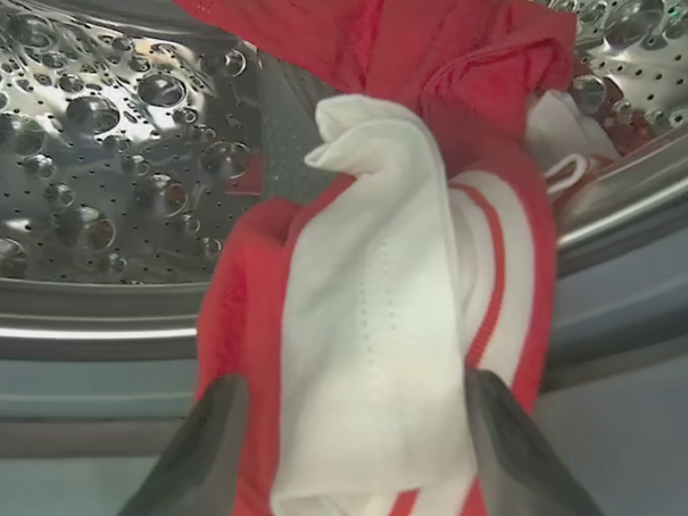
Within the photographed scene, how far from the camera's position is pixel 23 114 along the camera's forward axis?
10.65 inches

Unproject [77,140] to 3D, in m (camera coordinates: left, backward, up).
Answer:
(0.128, -0.274, 0.056)

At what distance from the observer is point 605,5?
252 mm

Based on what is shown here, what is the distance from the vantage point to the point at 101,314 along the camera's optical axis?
0.144 meters

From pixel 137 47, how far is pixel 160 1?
31mm

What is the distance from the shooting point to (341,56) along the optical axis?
25.1 cm

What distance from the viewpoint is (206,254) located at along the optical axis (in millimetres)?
259

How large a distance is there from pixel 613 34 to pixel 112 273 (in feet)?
0.797

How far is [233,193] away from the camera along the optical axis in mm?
274

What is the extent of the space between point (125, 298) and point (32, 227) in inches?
4.85

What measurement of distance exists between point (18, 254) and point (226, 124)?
117mm

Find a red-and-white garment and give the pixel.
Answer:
[392, 346]

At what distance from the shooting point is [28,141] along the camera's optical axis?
0.871 feet

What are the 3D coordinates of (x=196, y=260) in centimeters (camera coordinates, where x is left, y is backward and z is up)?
(6.8, -25.6, -0.2)

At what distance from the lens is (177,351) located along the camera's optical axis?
13.9cm
